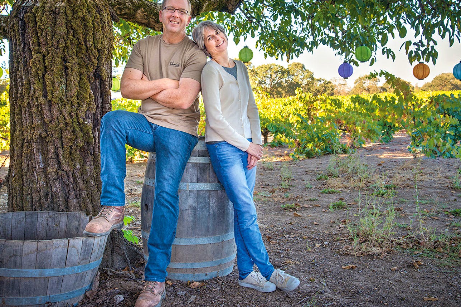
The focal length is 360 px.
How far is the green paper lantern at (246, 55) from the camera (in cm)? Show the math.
Endpoints: (245, 46), (245, 62)
Real span ≈ 26.9 cm
Span in the image = 62 - 46 = 16 px
Depth = focal length · real span / span in the image = 360 · 26.9 / 16 = 605.2 cm
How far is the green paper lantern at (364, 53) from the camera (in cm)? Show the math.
Endpoints: (354, 53), (371, 53)
Real span ≈ 22.9 cm
Span in the image = 371 - 354 = 17 px
Depth = focal length · real span / span in the image = 360 · 22.9 / 17 = 484.9 cm
